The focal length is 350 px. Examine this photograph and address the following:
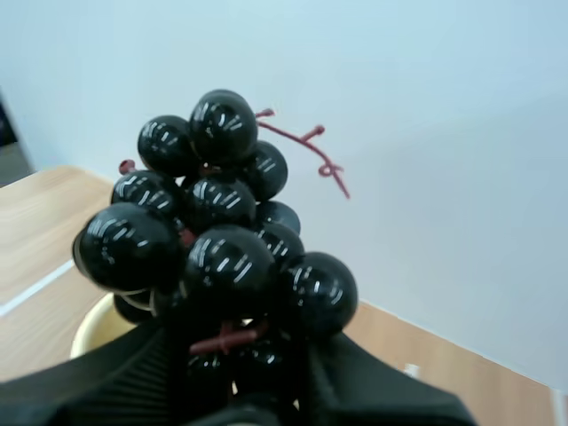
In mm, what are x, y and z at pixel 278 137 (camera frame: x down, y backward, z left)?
(-93, -405, 12)

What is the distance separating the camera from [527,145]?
0.280m

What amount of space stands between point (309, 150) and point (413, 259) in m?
0.175

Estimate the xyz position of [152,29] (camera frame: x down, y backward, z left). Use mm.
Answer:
(-226, -411, 164)

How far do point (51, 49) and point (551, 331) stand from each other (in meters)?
0.774

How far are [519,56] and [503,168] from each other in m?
0.091

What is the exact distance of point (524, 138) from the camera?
278mm

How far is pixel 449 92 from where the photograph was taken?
0.944ft

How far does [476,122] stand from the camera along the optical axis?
0.290 metres

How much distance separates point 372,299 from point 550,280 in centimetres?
20.2

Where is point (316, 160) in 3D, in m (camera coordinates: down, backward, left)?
(-0.064, -0.394, -0.032)

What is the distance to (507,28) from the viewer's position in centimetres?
24.7

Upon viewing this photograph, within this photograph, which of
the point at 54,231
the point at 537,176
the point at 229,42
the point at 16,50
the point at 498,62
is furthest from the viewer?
the point at 16,50

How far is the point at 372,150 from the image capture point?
13.89 inches

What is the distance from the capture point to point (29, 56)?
57.4 centimetres

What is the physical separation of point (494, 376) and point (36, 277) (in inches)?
22.36

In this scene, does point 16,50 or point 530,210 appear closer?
point 530,210

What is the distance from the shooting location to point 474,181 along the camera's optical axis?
318 mm

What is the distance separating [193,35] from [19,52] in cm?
40.9

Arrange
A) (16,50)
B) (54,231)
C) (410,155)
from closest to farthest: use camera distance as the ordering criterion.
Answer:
(410,155) → (54,231) → (16,50)

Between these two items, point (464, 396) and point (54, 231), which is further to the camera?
point (54, 231)

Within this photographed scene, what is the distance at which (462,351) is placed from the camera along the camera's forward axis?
1.389ft
